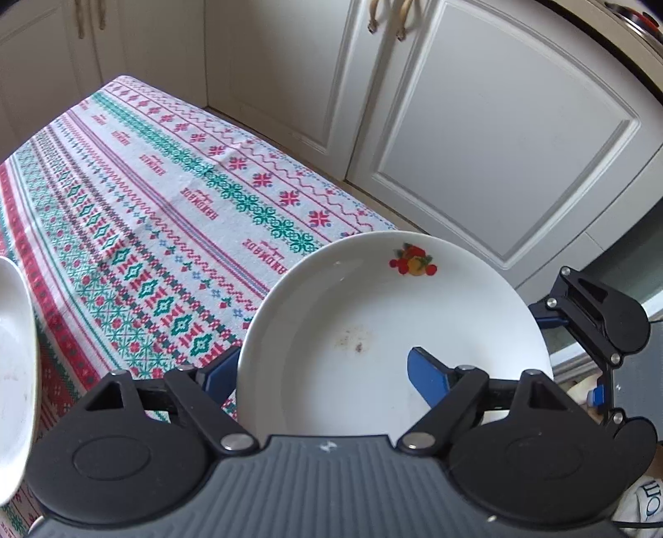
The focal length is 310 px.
(1) What's the actual width across the fruit decal located at (414, 262) in inches? Leave out the unit.
Solution: 0.7
(2) How far is the red-and-green patterned tablecloth located at (157, 215) away from the fruit decal located at (414, 262) in inches? Leave out the unit.
Solution: 7.1
